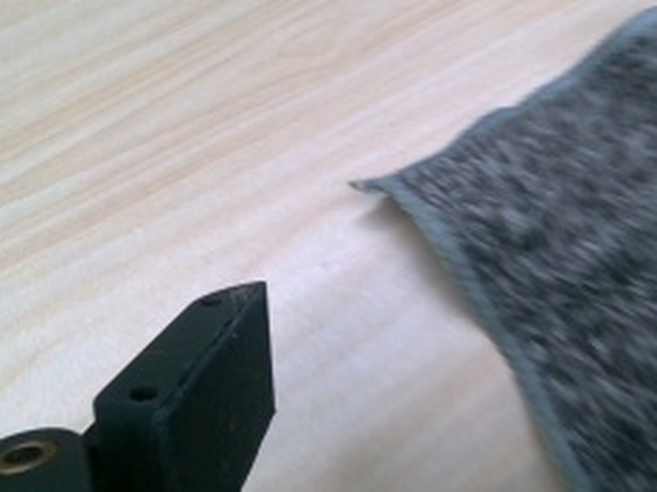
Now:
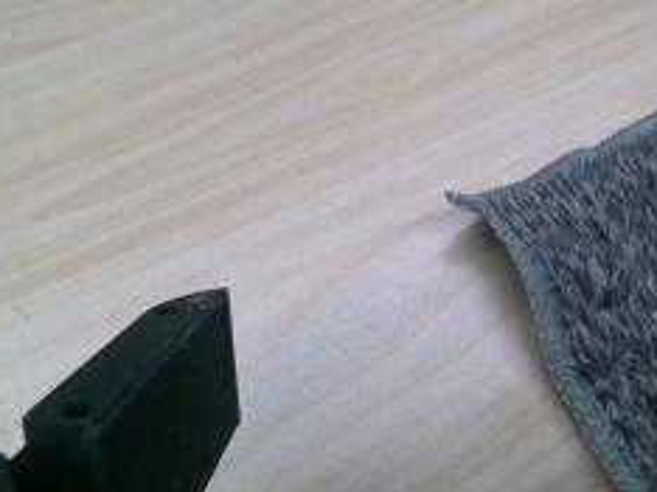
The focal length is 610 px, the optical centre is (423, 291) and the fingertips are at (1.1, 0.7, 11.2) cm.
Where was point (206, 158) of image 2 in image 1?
[128, 146]
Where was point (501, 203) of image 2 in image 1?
[414, 176]
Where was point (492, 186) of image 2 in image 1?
[408, 161]
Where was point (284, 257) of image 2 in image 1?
[207, 241]
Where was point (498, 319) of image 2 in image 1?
[419, 288]
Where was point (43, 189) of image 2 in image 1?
out of view
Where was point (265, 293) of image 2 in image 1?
[189, 278]
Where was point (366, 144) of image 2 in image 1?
[288, 120]
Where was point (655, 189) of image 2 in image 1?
[574, 137]
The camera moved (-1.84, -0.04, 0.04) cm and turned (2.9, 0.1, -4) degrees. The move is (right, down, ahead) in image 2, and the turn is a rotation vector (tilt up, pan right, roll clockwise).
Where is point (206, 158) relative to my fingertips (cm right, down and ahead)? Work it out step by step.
In image 1: (128, 146)
Lens distortion: small
Without the rotation = (128, 146) rotated by (-2.9, -0.1, 4) degrees = (140, 158)
Parallax in x = 140 − 206 = -66 px
Pixels from centre = 140 − 423 = -283 px
Depth = (focal length × move right − pixels from centre × move ahead) / parallax = (610 × (-1.84) − (-283) × 0.04) / (-66) = (-1122.4 − (-11.32)) / (-66) = -1111.08 / (-66) = 16.8 cm
Right of the camera = (x − centre x) × depth / focal length = (206 − 423) × 16.8 / 610 = -6.0 cm
Down from the camera = (y − centre y) × depth / focal length = (158 − 291) × 16.8 / 610 = -3.7 cm
From the fingertips = (right, down, depth) − fingertips = (-6.0, -3.7, 16.8) − (1.1, 0.7, 11.2) = (-7.1, -4.4, 5.6) cm
Between the fingers? no
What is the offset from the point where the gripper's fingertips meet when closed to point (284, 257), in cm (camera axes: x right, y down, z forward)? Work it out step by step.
In image 1: (207, 241)
Lens distortion: small
Without the rotation = (207, 241) rotated by (-2.9, -0.1, 4) degrees = (209, 257)
Parallax in x = 209 − 284 = -75 px
Pixels from centre = 209 − 423 = -214 px
Depth = (focal length × move right − pixels from centre × move ahead) / parallax = (610 × (-1.84) − (-214) × 0.04) / (-75) = (-1122.4 − (-8.56)) / (-75) = -1113.84 / (-75) = 14.9 cm
Right of the camera = (x − centre x) × depth / focal length = (284 − 423) × 14.9 / 610 = -3.4 cm
Down from the camera = (y − centre y) × depth / focal length = (257 − 291) × 14.9 / 610 = -0.8 cm
From the fingertips = (right, down, depth) − fingertips = (-3.4, -0.8, 14.9) − (1.1, 0.7, 11.2) = (-4.5, -1.5, 3.7) cm
Between the fingers? no
